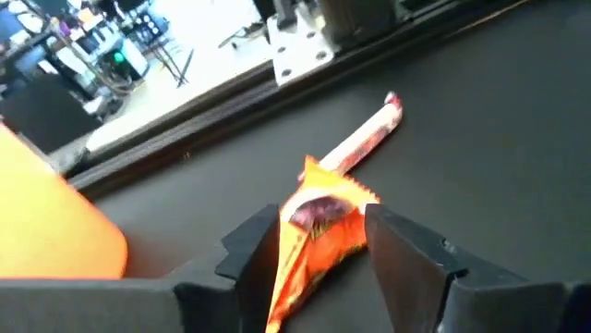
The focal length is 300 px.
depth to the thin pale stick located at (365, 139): 18.0 centimeters
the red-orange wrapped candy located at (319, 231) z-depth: 13.4 centimeters
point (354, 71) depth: 25.0 centimeters
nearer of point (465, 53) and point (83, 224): Point (83, 224)
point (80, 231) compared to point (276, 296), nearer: Point (276, 296)
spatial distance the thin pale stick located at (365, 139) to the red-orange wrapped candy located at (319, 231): 7.2 centimeters
